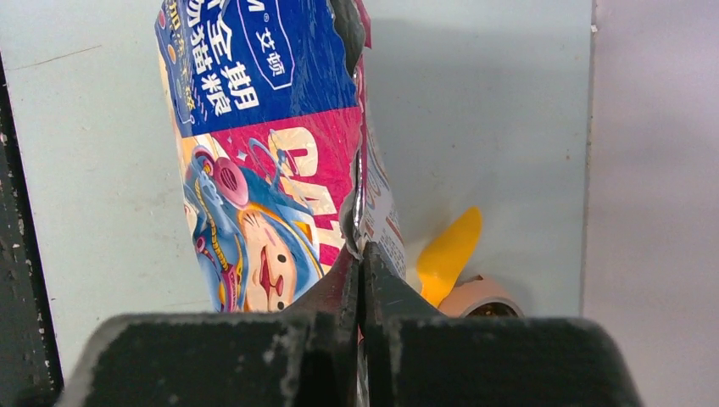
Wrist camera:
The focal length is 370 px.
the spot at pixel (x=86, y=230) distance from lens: 34.5 cm
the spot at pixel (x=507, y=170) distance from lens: 52.0 cm
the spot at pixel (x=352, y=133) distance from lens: 13.1 cm
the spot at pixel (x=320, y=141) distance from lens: 14.0 cm
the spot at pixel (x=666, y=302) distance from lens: 50.9 cm
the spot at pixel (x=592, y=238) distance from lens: 59.9 cm
